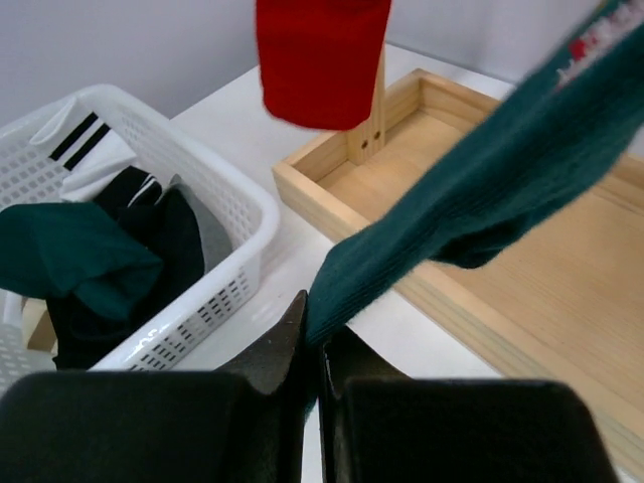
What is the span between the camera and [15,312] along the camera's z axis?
0.376m

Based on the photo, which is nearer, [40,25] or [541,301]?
[541,301]

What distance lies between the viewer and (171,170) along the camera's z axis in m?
0.417

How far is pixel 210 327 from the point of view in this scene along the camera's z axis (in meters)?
0.348

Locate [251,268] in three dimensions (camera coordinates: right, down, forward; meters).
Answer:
(-0.059, 0.019, 0.328)

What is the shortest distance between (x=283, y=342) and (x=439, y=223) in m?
0.045

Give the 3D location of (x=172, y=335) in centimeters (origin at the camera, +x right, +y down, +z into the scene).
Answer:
(-11.3, 6.9, 29.7)

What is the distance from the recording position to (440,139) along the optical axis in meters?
0.474

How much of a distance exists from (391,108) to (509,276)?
24.0 cm

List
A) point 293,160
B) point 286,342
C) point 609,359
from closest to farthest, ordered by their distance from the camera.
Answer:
point 286,342
point 609,359
point 293,160

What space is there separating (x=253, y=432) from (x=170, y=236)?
0.353 meters

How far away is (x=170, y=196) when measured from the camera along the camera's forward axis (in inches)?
14.82

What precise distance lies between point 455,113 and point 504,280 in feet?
0.735

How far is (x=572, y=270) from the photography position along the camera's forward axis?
350mm

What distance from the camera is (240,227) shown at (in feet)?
1.179

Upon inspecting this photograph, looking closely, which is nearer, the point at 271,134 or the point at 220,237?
the point at 220,237

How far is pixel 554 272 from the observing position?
351 millimetres

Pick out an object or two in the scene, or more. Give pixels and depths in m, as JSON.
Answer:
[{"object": "white basket", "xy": [236, 201], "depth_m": 0.340}]
